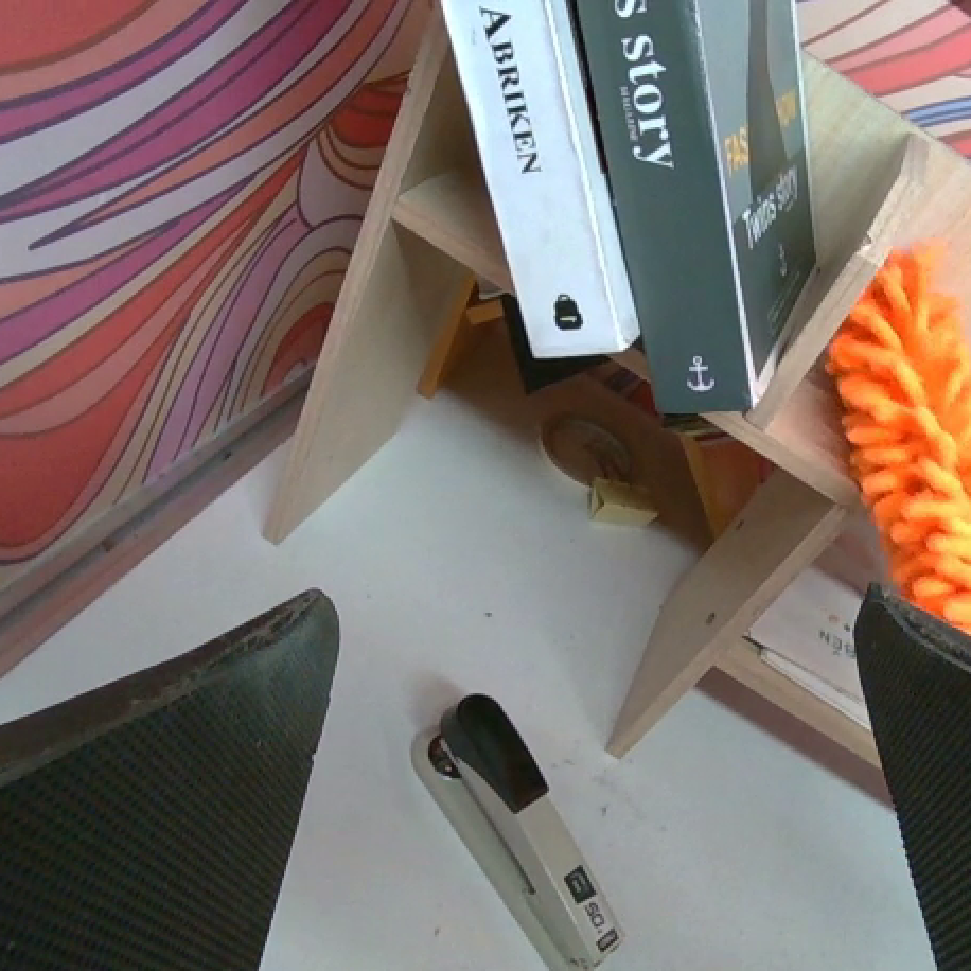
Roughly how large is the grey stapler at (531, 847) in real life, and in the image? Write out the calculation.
Real size ~ 14.1 cm
Endpoints: (444, 717), (605, 956)
Size in pixels = sqrt((605 - 444)**2 + (956 - 717)**2) = 288 px
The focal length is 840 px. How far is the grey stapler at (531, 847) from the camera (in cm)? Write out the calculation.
Depth = focal length * real size / size in pixels = 840 * 14.1 / 288 = 41.1 cm
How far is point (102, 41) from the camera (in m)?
0.324
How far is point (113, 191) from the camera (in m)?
0.379
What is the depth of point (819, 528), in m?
0.394
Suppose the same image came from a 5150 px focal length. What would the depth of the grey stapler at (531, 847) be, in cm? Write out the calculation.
Depth = focal length * real size / size in pixels = 5150 * 14.1 / 288 = 252.1 cm
